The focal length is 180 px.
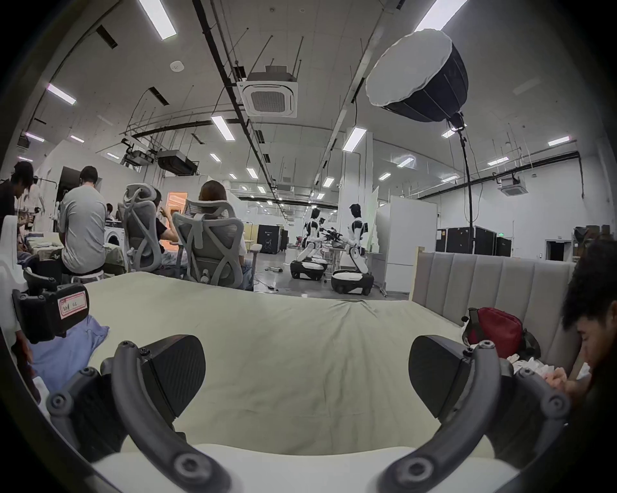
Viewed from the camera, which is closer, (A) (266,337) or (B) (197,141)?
(A) (266,337)

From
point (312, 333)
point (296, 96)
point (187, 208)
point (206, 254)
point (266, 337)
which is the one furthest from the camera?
point (296, 96)

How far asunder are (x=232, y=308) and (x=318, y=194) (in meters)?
7.521

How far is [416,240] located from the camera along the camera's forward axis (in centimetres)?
291.1

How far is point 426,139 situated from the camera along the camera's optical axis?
4.926 metres

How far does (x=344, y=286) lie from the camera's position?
2.877 meters

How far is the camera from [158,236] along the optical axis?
117.2cm

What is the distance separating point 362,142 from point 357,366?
6.987m

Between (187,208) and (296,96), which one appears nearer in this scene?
(187,208)

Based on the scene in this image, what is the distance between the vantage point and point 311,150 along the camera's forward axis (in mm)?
6619

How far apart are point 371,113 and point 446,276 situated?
574.1cm

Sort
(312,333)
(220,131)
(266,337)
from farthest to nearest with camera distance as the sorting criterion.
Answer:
(220,131) > (312,333) > (266,337)

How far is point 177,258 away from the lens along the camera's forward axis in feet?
4.563

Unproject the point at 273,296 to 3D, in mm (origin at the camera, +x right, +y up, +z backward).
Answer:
(-202, -288, -1028)

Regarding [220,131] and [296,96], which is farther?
[220,131]

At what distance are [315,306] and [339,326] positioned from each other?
247 mm

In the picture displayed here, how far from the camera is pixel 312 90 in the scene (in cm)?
375.9

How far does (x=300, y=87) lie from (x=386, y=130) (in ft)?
10.752

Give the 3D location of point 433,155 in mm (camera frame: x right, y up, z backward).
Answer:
(5105, 3737, -5775)

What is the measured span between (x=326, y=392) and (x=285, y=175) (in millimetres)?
8407

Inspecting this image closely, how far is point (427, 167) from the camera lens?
6170 mm

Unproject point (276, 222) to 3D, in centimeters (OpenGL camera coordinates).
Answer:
(-141.5, 108.0, -792.5)

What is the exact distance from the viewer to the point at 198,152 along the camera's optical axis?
5921 mm
